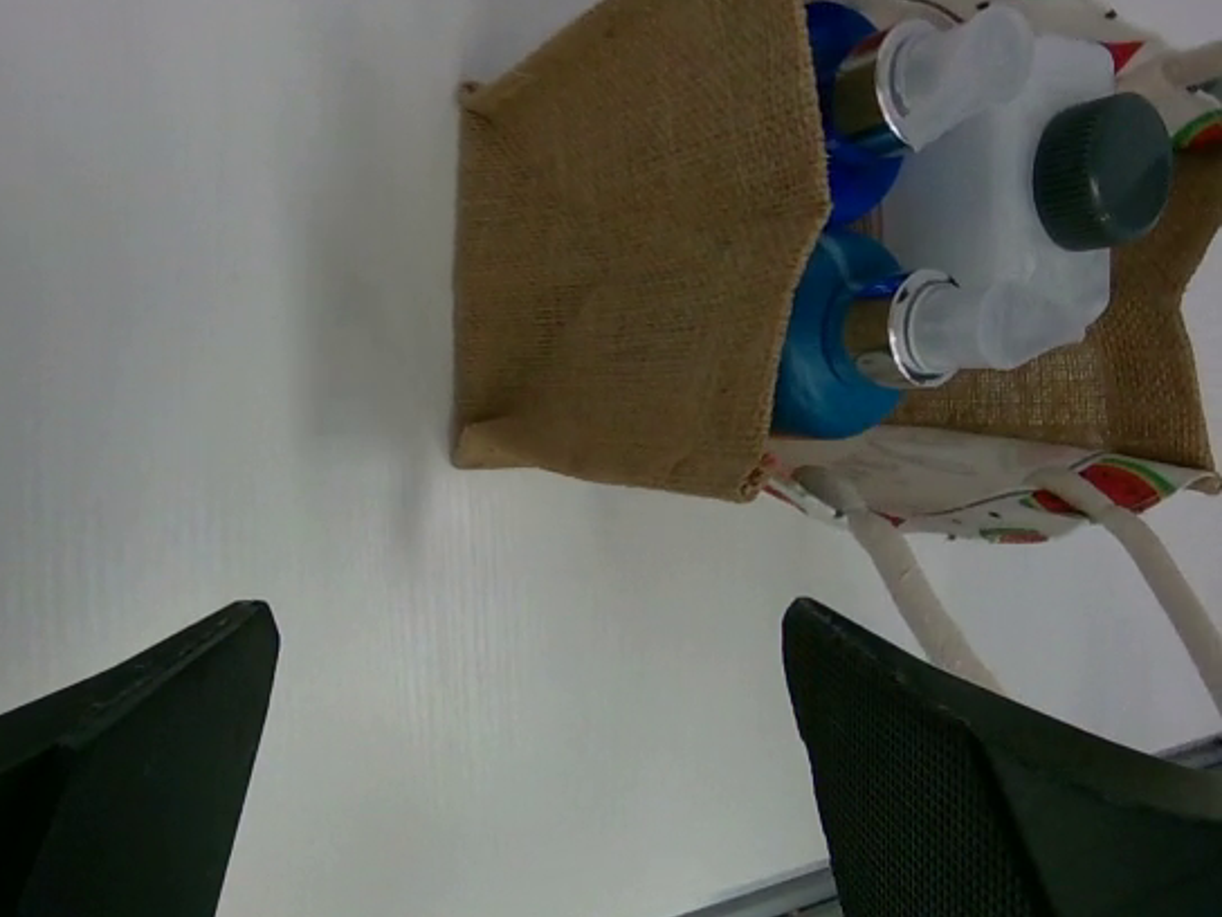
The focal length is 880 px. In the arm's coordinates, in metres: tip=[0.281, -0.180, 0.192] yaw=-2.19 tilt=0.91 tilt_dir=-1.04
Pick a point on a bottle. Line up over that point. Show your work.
Bottle: pixel (895, 86)
Going straight down, the gripper lands at: (291, 537)
Offset right in the image ≈ 0.099 m
Offset up in the image ≈ 0.110 m
Image right, in the arm's axes = (cos(yaw), sin(yaw)) = (cos(-2.19), sin(-2.19)) = (-0.580, -0.814)
Image up, in the arm's axes = (-sin(yaw), cos(yaw)) = (0.814, -0.580)
Move = offset right × image right + offset up × image up = 0.099 × (-0.580, -0.814) + 0.110 × (0.814, -0.580) = (0.032, -0.144) m
New position = tip + move = (0.281, -0.180) + (0.032, -0.144) = (0.313, -0.324) m
Length of the move = √(0.032² + (-0.144)²) = 0.148 m
Already lined up (within 0.02 m)? 0.148 ≥ 0.02, so no
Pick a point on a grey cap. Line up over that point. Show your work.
Grey cap: pixel (1104, 153)
Going straight down, the gripper lands at: (291, 537)
Offset right in the image ≈ 0.150 m
Offset up in the image ≈ 0.097 m
Image right, in the arm's axes = (cos(yaw), sin(yaw)) = (cos(-2.19), sin(-2.19)) = (-0.580, -0.814)
Image up, in the arm's axes = (-sin(yaw), cos(yaw)) = (0.814, -0.580)
Move = offset right × image right + offset up × image up = 0.150 × (-0.580, -0.814) + 0.097 × (0.814, -0.580) = (-0.008, -0.178) m
New position = tip + move = (0.281, -0.180) + (-0.008, -0.178) = (0.273, -0.358) m
Length of the move = √((-0.008)² + (-0.178)²) = 0.178 m
Already lined up (within 0.02 m)? 0.178 ≥ 0.02, so no
